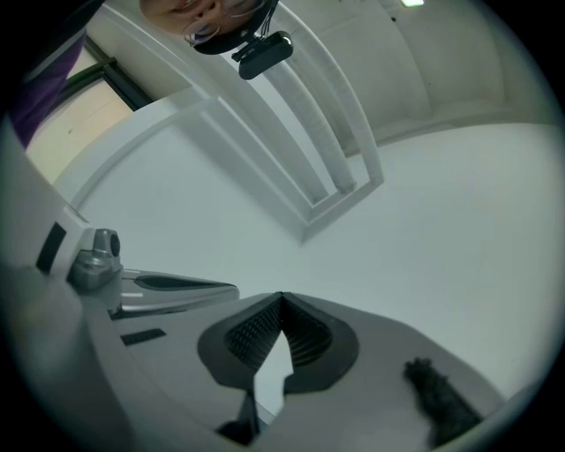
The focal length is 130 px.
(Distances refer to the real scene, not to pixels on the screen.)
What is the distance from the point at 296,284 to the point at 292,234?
298 mm

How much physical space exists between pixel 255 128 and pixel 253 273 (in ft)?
2.680

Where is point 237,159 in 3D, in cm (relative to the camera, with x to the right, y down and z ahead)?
(-22.8, -32.5, 59.0)

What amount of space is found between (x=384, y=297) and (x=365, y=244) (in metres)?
0.253

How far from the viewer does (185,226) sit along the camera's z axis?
1.319 ft

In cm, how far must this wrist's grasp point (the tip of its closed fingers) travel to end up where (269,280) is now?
57.8

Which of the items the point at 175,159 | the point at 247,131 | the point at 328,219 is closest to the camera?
the point at 175,159

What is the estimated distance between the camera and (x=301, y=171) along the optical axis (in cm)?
90.7

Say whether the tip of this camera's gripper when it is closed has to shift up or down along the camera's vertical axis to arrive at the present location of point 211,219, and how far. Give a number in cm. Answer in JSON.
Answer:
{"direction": "up", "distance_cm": 7.9}

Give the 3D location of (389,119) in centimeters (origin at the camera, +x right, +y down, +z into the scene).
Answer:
(126.5, -127.5, 108.2)

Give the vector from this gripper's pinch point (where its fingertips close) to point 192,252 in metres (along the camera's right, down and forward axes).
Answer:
(-0.312, 0.037, 0.300)

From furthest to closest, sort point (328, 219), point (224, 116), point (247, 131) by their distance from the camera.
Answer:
point (328, 219) → point (247, 131) → point (224, 116)

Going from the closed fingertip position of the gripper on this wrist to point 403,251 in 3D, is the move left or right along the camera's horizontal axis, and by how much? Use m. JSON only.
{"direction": "right", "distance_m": 0.501}

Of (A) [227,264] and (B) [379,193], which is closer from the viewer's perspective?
(A) [227,264]

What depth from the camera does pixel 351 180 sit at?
819mm

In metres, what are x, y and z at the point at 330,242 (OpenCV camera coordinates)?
(0.261, 0.091, 0.720)

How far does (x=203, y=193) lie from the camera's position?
461 mm

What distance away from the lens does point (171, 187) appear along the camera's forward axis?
1.226 ft

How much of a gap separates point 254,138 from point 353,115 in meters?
0.547

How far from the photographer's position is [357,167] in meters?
0.963

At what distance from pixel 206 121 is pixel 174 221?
1.584 feet

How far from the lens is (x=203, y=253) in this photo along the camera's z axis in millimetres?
434

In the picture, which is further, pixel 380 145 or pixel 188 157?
pixel 380 145

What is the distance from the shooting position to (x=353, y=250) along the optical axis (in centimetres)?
60.1

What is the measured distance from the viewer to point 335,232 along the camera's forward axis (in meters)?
0.737

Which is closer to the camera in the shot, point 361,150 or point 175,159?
point 175,159

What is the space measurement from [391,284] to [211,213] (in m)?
0.746
